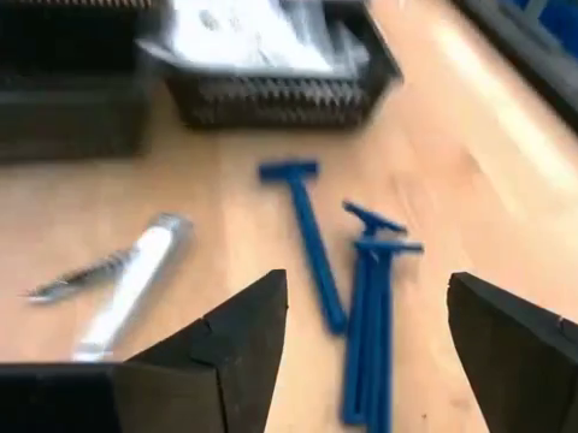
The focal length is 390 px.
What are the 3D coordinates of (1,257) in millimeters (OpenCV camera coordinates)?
(-142, 21, 206)

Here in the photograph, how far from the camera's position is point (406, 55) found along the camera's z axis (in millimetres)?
381

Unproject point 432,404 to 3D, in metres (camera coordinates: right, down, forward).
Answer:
(0.065, 0.085, 0.168)

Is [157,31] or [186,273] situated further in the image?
[157,31]

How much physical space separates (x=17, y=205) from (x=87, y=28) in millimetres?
137

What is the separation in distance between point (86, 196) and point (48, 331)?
8.2 cm

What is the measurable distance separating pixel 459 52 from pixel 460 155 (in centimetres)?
17.7

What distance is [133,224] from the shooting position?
0.23 meters

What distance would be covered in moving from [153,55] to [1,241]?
0.13 metres

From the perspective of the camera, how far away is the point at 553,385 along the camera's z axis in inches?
2.28

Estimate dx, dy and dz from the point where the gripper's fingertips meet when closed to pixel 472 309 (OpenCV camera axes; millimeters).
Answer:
(20, 2, -23)

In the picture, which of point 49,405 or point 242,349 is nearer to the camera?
point 49,405

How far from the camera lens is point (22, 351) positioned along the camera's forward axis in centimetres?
17.7

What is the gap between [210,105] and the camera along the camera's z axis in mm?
255

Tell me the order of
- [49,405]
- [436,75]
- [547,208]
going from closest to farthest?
[49,405], [547,208], [436,75]

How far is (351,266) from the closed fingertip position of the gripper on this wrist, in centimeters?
10.8

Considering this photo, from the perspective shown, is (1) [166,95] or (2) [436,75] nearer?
(1) [166,95]

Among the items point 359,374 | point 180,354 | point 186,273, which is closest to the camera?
point 180,354

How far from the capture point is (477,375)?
0.272 ft

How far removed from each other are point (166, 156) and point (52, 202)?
6.9 cm

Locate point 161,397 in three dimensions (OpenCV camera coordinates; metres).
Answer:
(-0.014, 0.020, 0.044)

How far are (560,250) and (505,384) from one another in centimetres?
20.5

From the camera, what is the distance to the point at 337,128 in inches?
11.12

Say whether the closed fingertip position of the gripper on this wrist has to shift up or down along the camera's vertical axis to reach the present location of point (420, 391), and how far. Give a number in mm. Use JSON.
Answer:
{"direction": "down", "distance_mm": 62}

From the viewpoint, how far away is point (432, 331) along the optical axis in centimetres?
19.1

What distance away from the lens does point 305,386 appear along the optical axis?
172 millimetres

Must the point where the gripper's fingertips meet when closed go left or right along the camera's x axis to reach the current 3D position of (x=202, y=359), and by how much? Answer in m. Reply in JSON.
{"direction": "left", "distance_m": 0.035}
